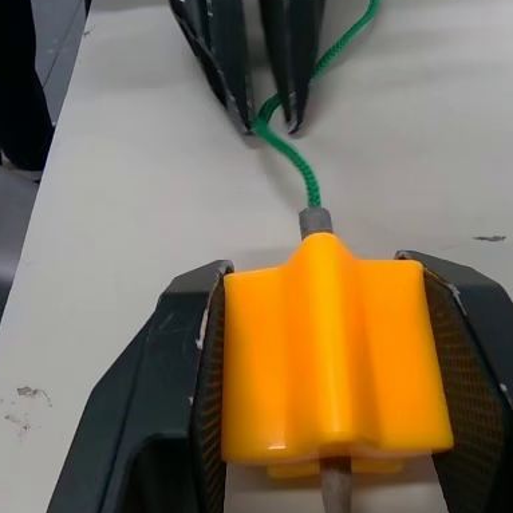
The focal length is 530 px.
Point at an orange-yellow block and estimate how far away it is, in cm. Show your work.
Position in the image: (334, 366)
Edges: (326, 233), (338, 455)
Size in the image = √((338 − 326)² + (455 − 233)²) = 222 px
Physical size ≈ 3.3 cm
Depth = focal length × physical size ÷ size in the image = 530 × 3.3 ÷ 222 = 7.9 cm
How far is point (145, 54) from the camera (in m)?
0.150
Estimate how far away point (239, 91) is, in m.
0.122
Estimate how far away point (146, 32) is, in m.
0.155
